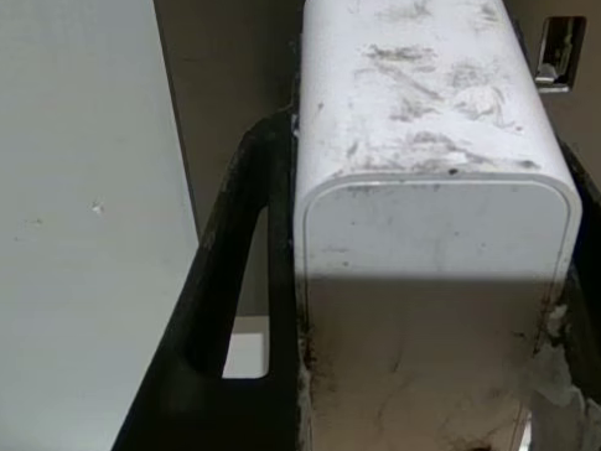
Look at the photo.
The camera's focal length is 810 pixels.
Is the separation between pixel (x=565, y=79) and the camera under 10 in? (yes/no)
yes
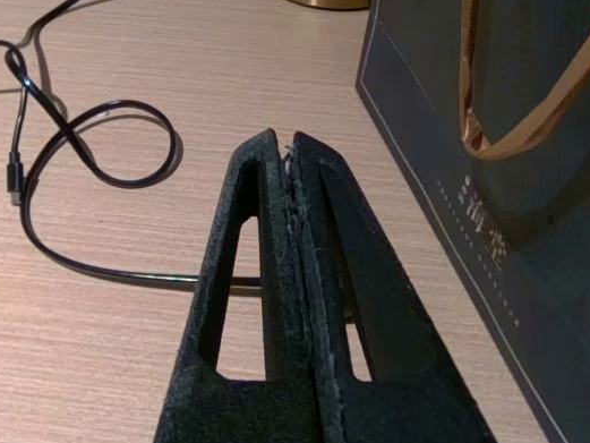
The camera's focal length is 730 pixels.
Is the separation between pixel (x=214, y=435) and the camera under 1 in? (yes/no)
no
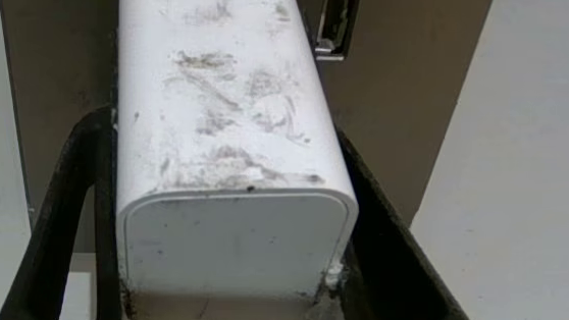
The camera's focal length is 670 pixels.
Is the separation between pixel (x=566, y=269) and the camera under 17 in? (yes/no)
yes
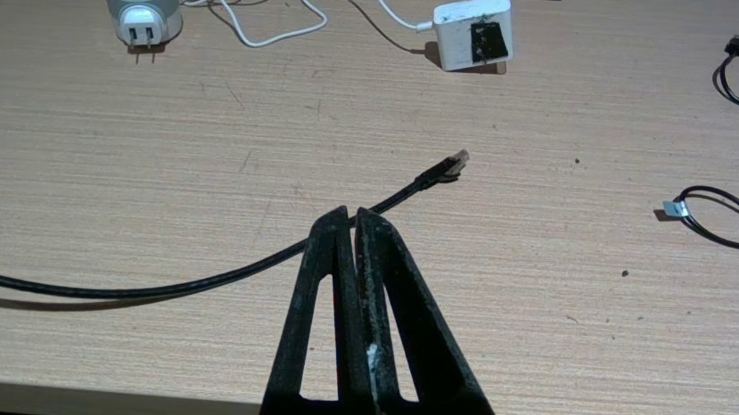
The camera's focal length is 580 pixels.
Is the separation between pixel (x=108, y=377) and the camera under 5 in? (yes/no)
no
